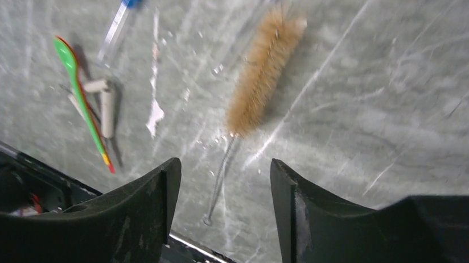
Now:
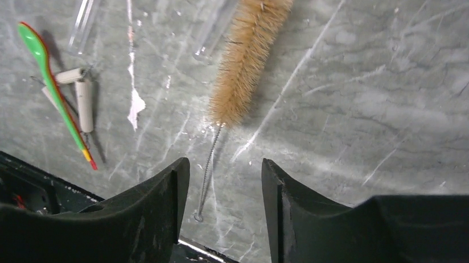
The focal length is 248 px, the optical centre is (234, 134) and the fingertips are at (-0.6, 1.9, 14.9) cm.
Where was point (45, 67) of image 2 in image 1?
[75, 77]
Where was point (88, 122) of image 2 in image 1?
[109, 128]
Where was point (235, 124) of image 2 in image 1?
[247, 135]
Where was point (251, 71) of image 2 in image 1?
[264, 89]
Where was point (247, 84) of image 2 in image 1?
[260, 99]
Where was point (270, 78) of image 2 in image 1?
[281, 95]
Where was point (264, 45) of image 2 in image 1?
[277, 66]
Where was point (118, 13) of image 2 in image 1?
[145, 32]
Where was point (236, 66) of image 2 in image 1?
[251, 83]
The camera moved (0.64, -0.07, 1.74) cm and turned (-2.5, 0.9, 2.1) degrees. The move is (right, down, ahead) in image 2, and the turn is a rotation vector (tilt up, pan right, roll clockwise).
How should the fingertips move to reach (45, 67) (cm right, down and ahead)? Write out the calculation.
Match in image 1: (75, 77)
Lens distortion: small
Without the rotation = (75, 77) rotated by (2.5, -0.9, -2.1) degrees = (65, 71)
Disparity in x = 65 - 45 = 20 px
Pixels from centre = 65 - 234 = -169 px
Depth = (focal length * move right - pixels from centre * move ahead) / disparity = (248 * 0.64 - (-169) * 1.74) / 20 = (158.72 - (-294.06)) / 20 = 452.78 / 20 = 22.6 cm
Right of the camera: about -17.5 cm
Down from the camera: about -6.2 cm
From the fingertips = (right, down, depth) - fingertips = (-17.5, -6.2, 22.6) - (-0.6, 1.9, 14.9) = (-16.9, -8.1, 7.7) cm
Between the fingers? no
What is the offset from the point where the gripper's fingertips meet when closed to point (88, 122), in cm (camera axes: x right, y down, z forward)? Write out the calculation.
Match in image 1: (109, 128)
Lens distortion: small
Without the rotation = (109, 128) rotated by (2.5, -0.9, -2.1) degrees = (104, 122)
Disparity in x = 104 - 88 = 16 px
Pixels from centre = 104 - 234 = -130 px
Depth = (focal length * move right - pixels from centre * move ahead) / disparity = (248 * 0.64 - (-130) * 1.74) / 16 = (158.72 - (-226.2)) / 16 = 384.92 / 16 = 24.1 cm
Right of the camera: about -14.4 cm
Down from the camera: about -1.1 cm
From the fingertips = (right, down, depth) - fingertips = (-14.4, -1.1, 24.1) - (-0.6, 1.9, 14.9) = (-13.8, -3.0, 9.2) cm
Between the fingers? no
